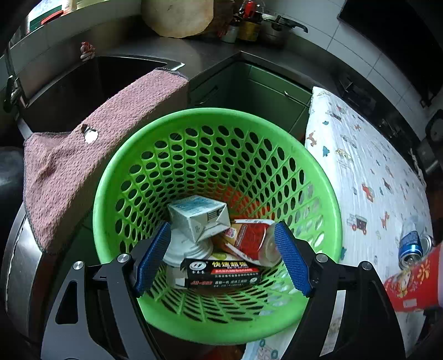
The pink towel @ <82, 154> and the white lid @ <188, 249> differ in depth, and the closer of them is the pink towel.
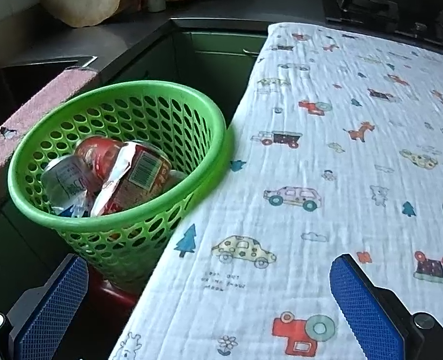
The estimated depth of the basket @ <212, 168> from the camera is 29.3 cm.
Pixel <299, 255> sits 23.5 cm from the camera.
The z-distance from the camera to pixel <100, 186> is 36.4 cm.
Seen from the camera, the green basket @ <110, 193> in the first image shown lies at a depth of 13.9 cm.
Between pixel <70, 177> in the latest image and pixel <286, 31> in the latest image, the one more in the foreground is pixel <70, 177> in the latest image.
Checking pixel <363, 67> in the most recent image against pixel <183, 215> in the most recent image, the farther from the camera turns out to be pixel <363, 67> in the most recent image.
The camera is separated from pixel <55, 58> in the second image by 62.4 cm.
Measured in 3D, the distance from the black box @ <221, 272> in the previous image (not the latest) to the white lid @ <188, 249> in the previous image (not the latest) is 6.3 cm.
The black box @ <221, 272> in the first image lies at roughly 20.9 cm from the camera.
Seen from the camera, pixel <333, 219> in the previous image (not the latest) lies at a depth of 17.1 cm.
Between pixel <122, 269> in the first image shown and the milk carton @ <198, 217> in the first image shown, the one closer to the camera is pixel <122, 269> in the first image shown.
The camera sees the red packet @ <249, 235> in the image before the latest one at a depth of 22.5 cm.
